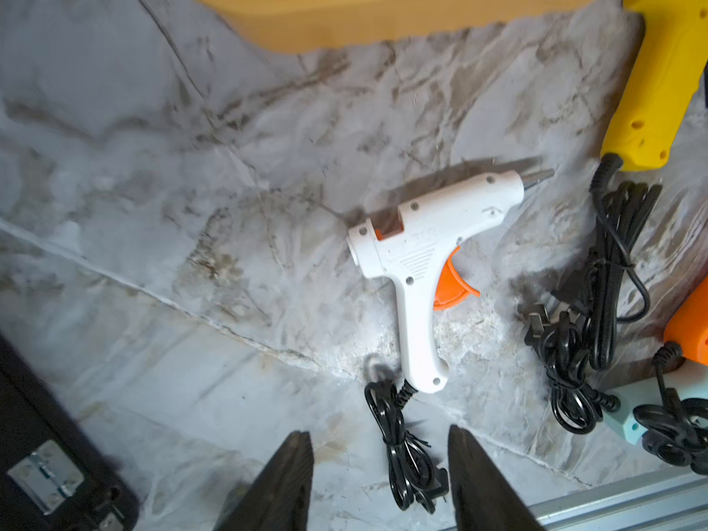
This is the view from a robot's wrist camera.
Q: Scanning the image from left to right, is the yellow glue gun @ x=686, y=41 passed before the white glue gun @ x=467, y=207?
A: no
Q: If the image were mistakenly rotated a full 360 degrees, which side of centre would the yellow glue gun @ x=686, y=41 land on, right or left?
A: right
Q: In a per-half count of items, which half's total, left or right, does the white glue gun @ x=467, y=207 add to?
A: right
